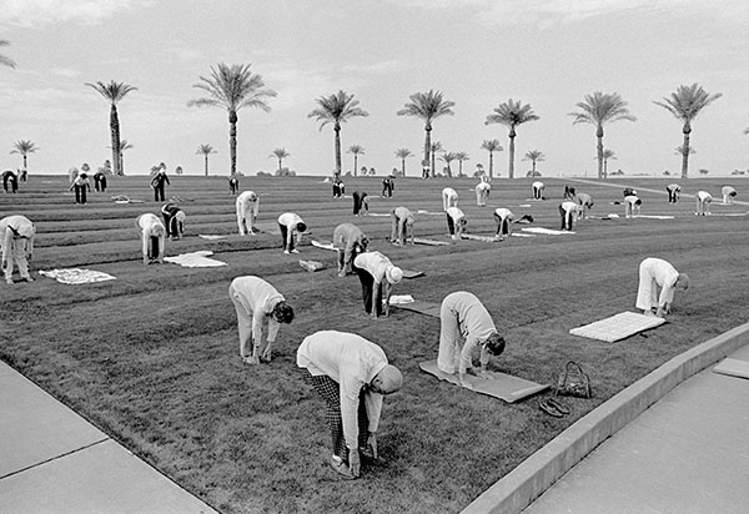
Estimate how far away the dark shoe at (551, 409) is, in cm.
798.4
